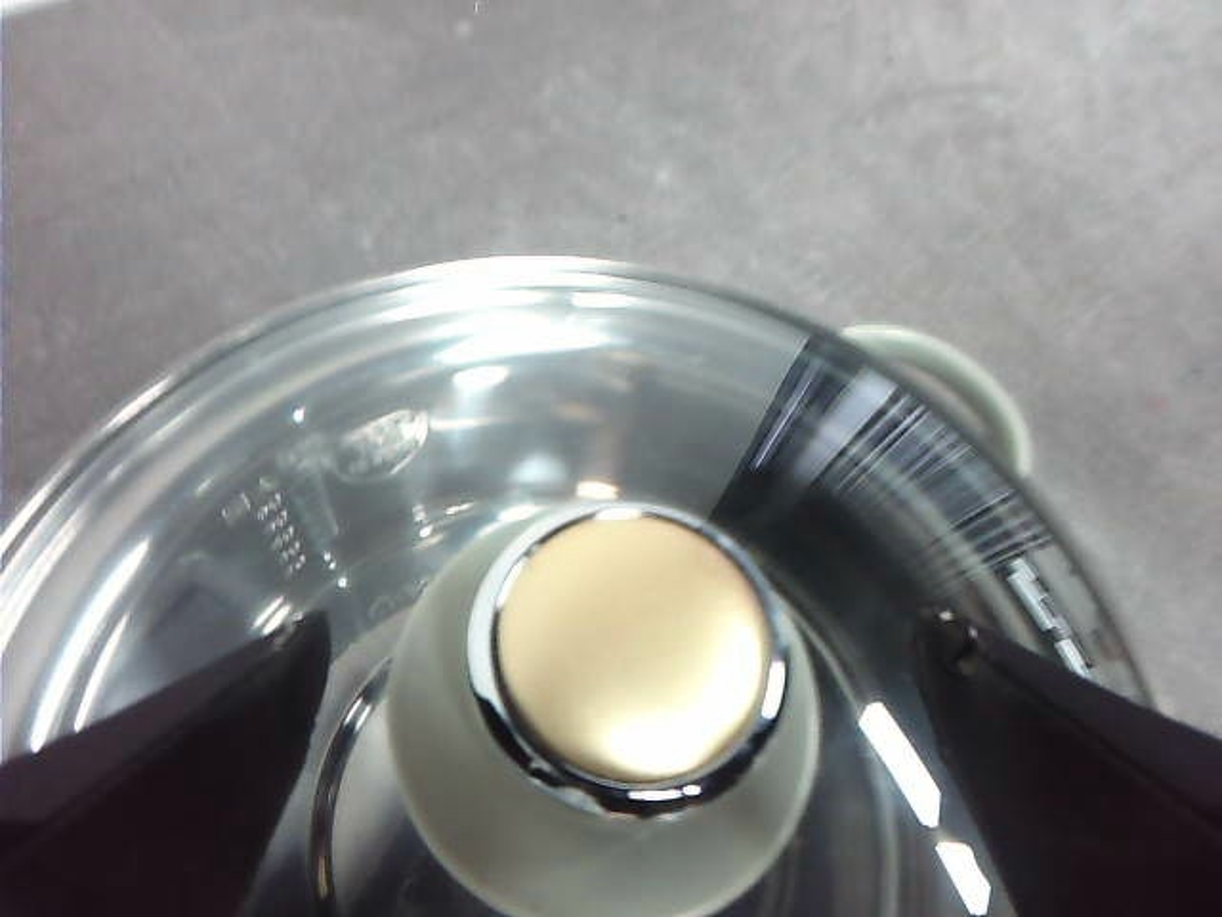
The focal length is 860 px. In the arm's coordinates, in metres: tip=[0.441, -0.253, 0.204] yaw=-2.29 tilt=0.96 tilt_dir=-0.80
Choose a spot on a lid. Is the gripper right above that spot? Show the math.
Lid: at (316, 469)
Where the gripper would land: (624, 634)
Gap right in the image ≈ -0.068 m
Gap up in the image ≈ 0.064 m
Image right, in the arm's axes = (cos(yaw), sin(yaw)) = (cos(-2.29), sin(-2.29)) = (-0.659, -0.752)
Image up, in the arm's axes = (-sin(yaw), cos(yaw)) = (0.752, -0.659)
Move = gap right * image right + gap up * image up = -0.068 * (-0.659, -0.752) + 0.064 * (0.752, -0.659) = (0.093, 0.009) m
Goal = tip + move = (0.441, -0.253) + (0.093, 0.009) = (0.534, -0.244) m
Distance to move = sqrt(0.093^2 + 0.009^2) = 0.093 m
Lined up (within 0.02 m)? 0.093 >= 0.02, so no
